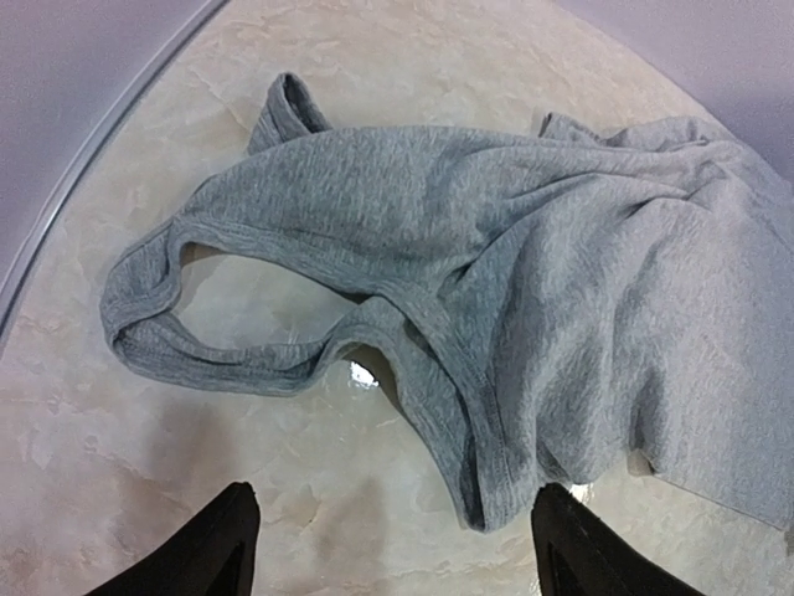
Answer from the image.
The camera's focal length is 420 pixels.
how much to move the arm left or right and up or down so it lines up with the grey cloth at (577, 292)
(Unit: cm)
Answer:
right by 8.7 cm, up by 0.7 cm
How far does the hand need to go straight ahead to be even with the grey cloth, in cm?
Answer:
about 10.9 cm
